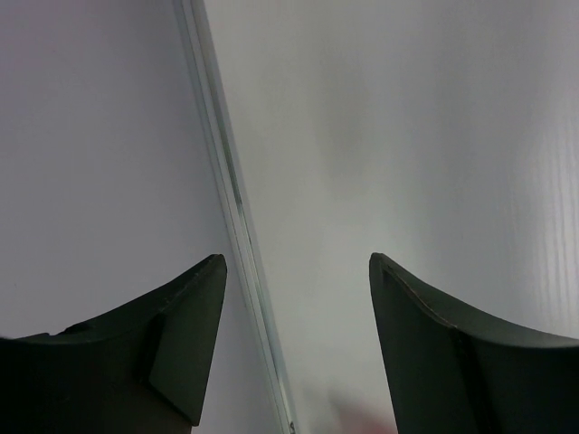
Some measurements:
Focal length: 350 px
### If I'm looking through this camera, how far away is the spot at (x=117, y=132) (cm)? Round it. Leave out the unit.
31

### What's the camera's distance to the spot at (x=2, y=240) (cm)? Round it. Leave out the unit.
24

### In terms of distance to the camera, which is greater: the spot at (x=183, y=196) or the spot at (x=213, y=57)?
spot at (x=183, y=196)

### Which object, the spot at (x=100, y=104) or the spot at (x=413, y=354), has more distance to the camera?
spot at (x=100, y=104)

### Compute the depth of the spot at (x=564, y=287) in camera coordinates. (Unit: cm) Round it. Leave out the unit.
22

